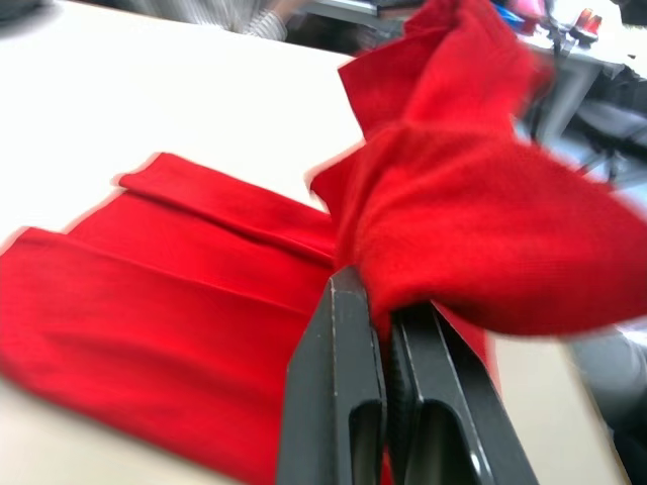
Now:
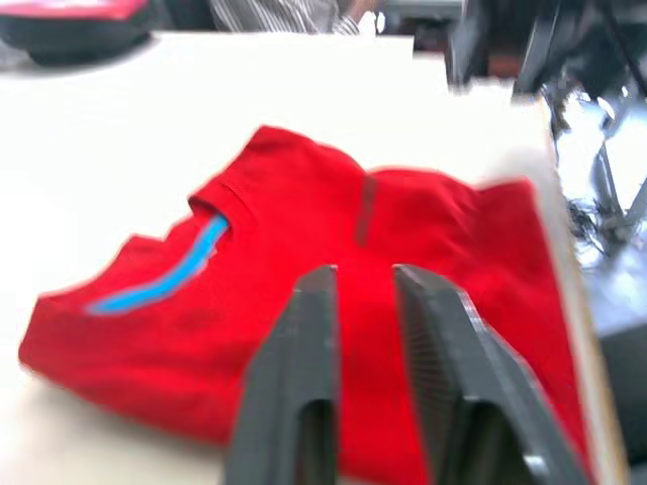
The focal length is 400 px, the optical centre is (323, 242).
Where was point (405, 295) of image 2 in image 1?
on the gripper
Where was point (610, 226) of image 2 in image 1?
hidden
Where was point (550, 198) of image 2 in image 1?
hidden
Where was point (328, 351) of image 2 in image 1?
on the gripper
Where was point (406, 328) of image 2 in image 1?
on the gripper
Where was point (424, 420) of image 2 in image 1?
on the gripper
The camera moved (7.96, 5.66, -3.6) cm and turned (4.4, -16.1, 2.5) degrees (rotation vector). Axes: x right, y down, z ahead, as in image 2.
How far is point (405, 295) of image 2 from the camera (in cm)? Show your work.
Match in image 1: it moves with the camera, so can't triangulate
Depth by eye ≈ 8.8 cm
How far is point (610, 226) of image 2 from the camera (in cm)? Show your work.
Match in image 1: hidden, so can't triangulate
Depth by eye ≈ 103.5 cm
